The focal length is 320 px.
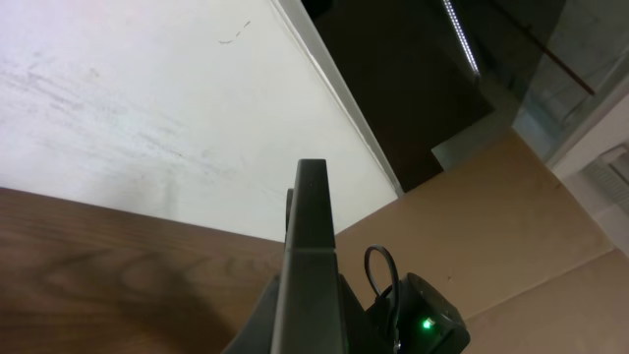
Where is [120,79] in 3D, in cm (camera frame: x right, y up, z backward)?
(-19.1, 9.5, -30.6)

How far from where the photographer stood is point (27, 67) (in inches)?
10.30

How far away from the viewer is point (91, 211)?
43.2 centimetres

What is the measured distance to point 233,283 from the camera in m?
0.632

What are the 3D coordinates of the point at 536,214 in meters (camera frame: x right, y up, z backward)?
(0.621, -0.107, -0.899)

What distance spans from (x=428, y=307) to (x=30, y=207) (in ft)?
1.434

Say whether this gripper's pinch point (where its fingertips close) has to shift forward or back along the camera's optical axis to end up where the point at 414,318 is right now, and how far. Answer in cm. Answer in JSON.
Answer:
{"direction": "forward", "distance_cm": 16.4}

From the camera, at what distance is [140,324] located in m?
0.403

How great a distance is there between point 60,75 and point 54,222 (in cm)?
19.5

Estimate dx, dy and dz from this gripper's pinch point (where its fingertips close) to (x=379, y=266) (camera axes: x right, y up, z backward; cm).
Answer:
(20.4, -25.7, -94.1)

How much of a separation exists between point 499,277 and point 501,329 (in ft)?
0.452

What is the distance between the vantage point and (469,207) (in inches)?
38.60

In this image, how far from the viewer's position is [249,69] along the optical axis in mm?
366

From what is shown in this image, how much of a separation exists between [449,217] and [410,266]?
7.79 inches

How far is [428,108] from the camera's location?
3.418ft

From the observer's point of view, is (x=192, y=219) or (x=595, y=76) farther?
(x=595, y=76)

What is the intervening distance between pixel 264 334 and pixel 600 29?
12.105 feet

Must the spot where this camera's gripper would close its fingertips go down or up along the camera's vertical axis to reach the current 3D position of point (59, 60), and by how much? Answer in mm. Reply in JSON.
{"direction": "up", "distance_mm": 133}

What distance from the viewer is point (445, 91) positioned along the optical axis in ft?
3.353

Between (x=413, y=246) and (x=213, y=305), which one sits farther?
(x=413, y=246)

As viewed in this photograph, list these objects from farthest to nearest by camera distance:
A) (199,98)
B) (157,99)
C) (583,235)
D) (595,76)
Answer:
(595,76) > (583,235) > (199,98) > (157,99)

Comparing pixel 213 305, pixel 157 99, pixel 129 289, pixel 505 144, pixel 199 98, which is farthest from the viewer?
pixel 505 144

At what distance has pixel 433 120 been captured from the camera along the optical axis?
107.7cm

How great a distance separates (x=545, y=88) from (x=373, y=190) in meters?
3.010

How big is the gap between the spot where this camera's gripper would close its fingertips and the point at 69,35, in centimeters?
29.6

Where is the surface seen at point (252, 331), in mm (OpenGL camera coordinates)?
(-13, -31, -63)

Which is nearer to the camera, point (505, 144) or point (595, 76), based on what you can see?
point (505, 144)
